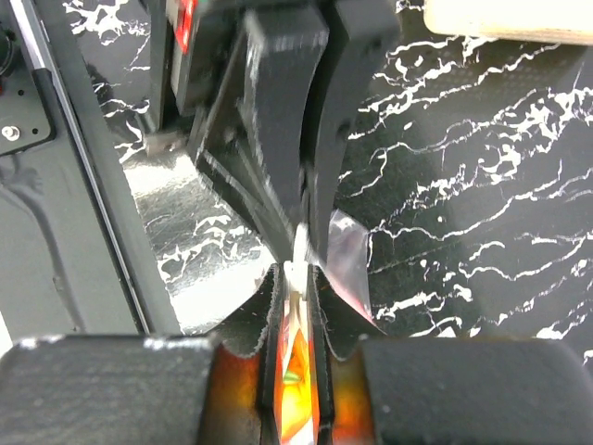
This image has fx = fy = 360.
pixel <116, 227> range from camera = 37 cm
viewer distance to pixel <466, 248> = 38 cm
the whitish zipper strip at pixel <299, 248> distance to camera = 15 cm
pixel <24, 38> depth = 36 cm
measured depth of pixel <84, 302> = 36 cm
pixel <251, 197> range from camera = 16 cm
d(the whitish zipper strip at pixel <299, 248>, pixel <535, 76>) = 38 cm
